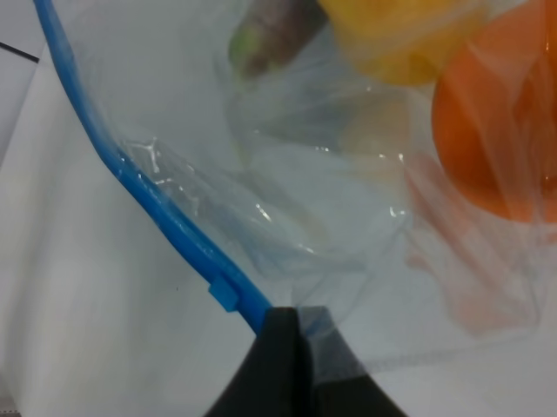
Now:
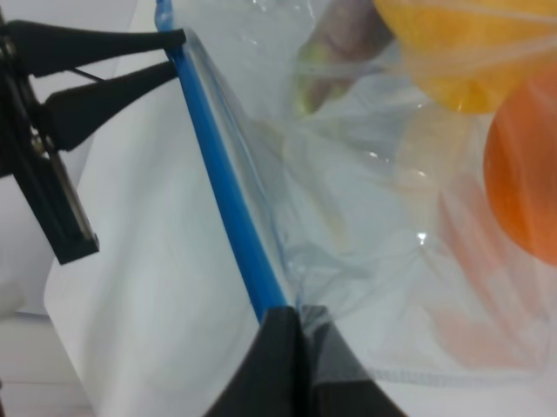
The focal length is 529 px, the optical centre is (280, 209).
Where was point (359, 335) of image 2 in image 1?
hidden
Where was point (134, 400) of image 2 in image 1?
[57, 391]
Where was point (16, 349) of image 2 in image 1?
out of view
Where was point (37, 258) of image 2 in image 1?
out of view
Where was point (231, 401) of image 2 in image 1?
on the gripper
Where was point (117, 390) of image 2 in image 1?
[39, 381]
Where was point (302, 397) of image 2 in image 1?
on the gripper
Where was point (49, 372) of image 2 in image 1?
out of view
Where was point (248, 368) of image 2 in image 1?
on the gripper
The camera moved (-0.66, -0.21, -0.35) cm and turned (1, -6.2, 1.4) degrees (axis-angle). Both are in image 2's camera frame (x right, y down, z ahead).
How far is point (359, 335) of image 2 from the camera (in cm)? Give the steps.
In image 1: hidden, so can't triangulate
Depth ≈ 29.4 cm
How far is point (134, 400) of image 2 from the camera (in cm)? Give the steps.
In image 1: (57, 391)
Lens distortion: small
Corrected for the turn = (57, 391) rotated by (-1, 6.2, -1.4) degrees = (125, 399)
Disparity in x = 125 − 134 = -9 px, too small to triangulate
Depth ≈ 47.6 cm
